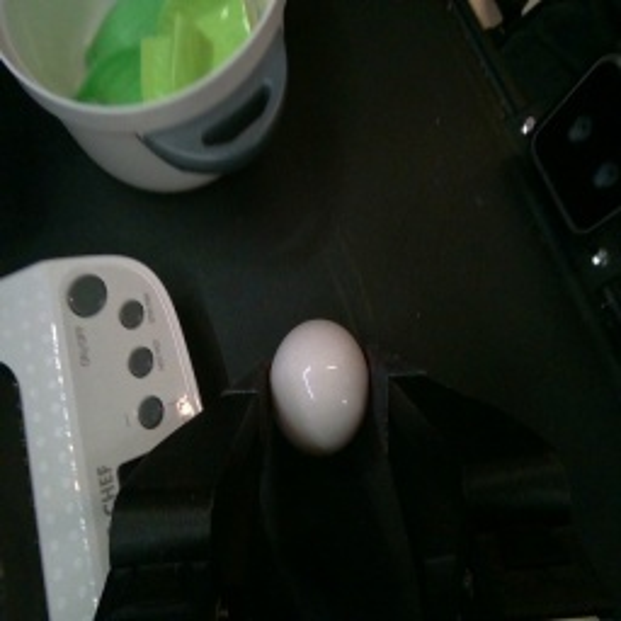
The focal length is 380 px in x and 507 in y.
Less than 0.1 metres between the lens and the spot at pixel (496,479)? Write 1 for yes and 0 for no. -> 1
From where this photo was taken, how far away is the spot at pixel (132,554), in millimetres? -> 69 millimetres
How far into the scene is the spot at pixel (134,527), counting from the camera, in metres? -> 0.07 metres
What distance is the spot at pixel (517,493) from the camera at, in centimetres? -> 7 centimetres
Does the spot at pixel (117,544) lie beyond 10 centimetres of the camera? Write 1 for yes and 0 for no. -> 0
